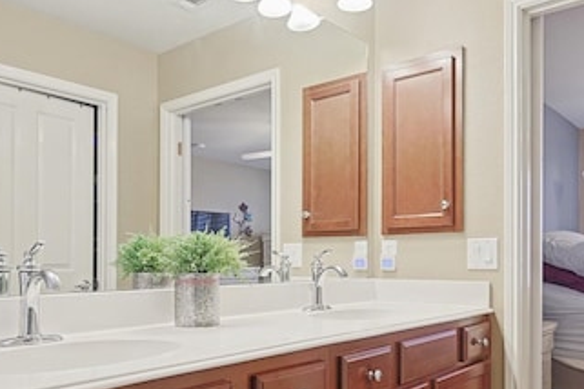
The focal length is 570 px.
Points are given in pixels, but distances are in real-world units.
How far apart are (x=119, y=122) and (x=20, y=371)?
749mm

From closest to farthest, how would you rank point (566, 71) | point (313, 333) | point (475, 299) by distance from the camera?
point (313, 333), point (475, 299), point (566, 71)

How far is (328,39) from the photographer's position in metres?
2.37

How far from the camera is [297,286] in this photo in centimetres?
207

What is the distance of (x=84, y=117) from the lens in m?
1.55

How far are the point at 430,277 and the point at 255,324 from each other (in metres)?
0.96

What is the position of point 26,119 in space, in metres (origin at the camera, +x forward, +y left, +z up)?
(1.43, 0.65, 0.18)

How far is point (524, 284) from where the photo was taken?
2.07 m

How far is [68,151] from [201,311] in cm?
55

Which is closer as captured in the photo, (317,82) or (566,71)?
(317,82)

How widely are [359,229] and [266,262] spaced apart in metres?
0.51

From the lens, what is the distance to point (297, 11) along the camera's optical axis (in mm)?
2221

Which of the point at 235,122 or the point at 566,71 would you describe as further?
the point at 566,71

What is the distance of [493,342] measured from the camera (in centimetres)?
209

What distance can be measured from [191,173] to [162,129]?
0.16 metres

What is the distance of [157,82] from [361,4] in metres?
0.99

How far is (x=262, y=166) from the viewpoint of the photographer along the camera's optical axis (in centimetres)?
213

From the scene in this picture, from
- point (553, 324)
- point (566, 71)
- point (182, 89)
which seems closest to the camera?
point (182, 89)

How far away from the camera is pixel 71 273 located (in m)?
1.45

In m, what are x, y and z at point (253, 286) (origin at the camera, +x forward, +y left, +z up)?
(1.90, 0.13, -0.31)

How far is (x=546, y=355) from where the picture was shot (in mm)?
2794

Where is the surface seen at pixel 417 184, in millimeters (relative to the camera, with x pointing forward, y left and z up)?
(2329, -510, 33)
